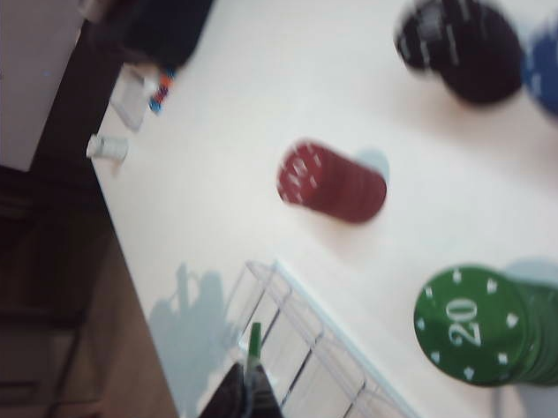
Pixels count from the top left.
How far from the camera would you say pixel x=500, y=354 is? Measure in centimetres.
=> Pixel x=500, y=354 sits about 12.4 cm away.
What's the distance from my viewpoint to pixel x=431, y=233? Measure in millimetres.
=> Estimated at 211 mm.
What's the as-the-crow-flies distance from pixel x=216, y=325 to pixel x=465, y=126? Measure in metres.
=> Just about 0.253 m.
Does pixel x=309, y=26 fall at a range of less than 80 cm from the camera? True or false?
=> True
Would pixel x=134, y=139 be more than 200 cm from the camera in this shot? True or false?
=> False
